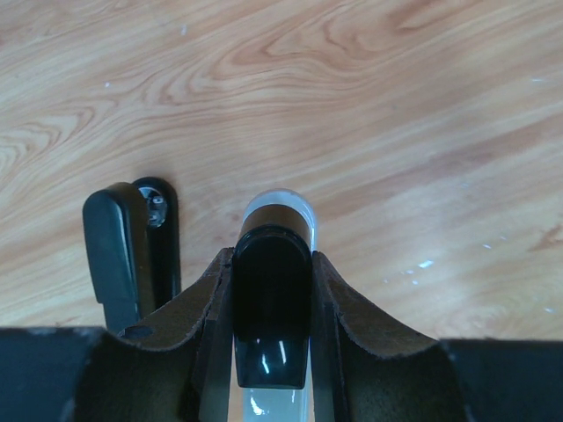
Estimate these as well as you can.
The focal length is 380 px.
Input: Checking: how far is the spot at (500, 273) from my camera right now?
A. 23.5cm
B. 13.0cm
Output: A.
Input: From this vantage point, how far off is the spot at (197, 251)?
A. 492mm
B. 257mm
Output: B.
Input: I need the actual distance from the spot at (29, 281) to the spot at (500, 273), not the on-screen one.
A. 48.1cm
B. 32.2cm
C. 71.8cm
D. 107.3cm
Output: B.
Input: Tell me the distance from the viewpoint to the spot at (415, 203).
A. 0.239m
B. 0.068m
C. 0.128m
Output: A.
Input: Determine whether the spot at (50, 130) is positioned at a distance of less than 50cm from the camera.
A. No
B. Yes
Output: B.
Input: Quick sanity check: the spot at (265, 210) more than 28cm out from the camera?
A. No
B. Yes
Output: A.
